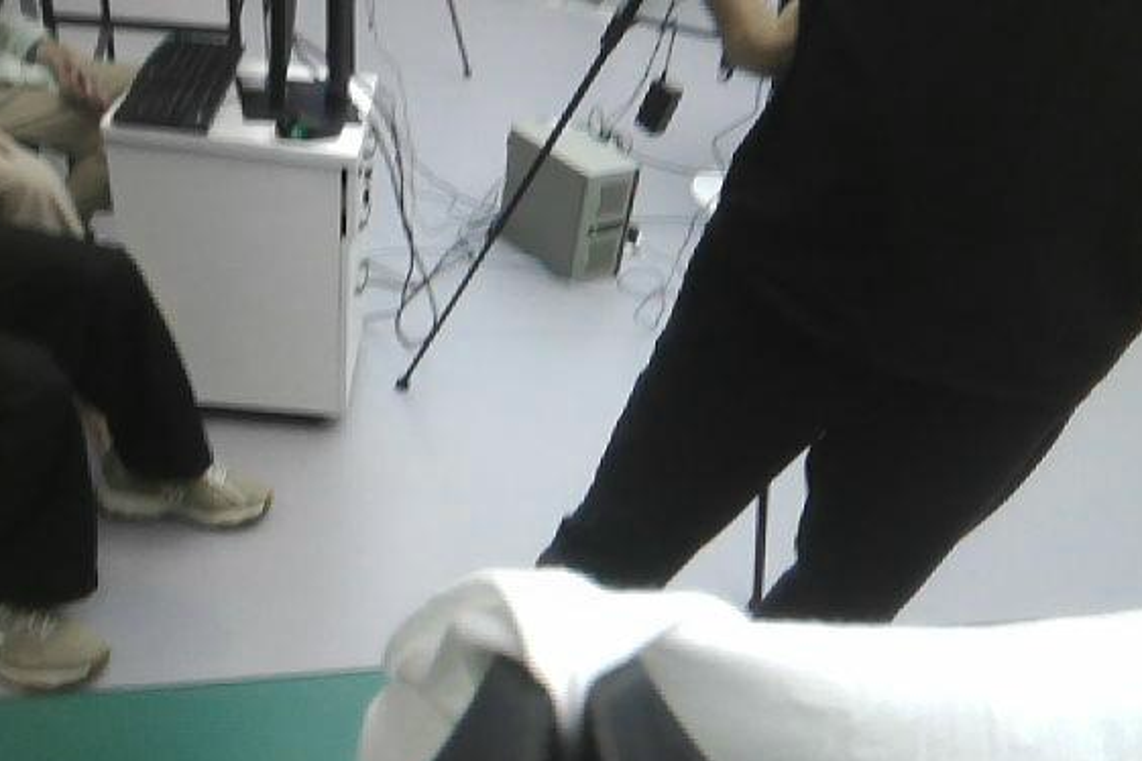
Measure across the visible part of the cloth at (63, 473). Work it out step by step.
True span ≈ 50.4 cm
Opposite edges: (63, 239), (63, 601)
Span in pixels = 601 - 239 = 362 px
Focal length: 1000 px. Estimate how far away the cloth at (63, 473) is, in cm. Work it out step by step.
Distance from the camera = focal length × true span / span in pixels = 1000 × 50.4 / 362 = 139.2 cm
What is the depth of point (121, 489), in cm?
172.6
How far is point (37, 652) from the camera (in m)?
1.45
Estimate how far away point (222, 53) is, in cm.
198.2
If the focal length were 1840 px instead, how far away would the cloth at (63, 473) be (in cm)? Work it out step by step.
Distance from the camera = focal length × true span / span in pixels = 1840 × 50.4 / 362 = 256.2 cm
